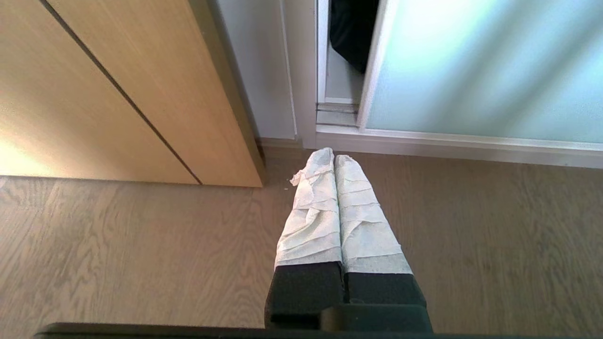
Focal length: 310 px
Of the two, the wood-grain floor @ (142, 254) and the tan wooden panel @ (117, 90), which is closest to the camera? the tan wooden panel
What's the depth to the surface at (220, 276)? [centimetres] ~66.7 centimeters
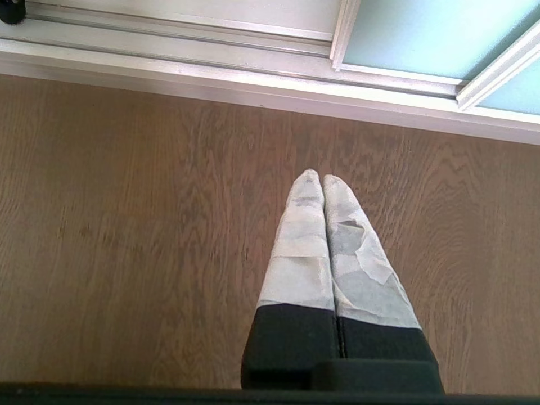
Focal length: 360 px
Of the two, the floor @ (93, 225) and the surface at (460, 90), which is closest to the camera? the surface at (460, 90)
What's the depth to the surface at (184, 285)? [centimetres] ~60.4 centimeters
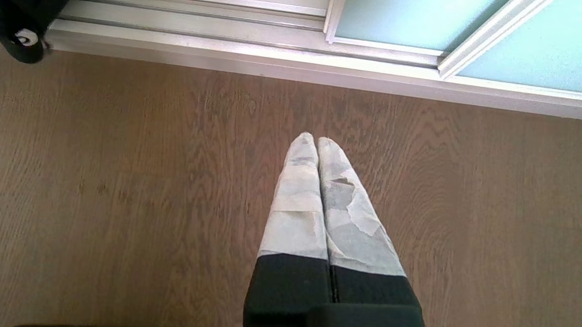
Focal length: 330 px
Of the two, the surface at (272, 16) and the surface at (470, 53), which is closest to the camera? the surface at (470, 53)
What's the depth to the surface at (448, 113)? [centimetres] ~64.3 centimeters
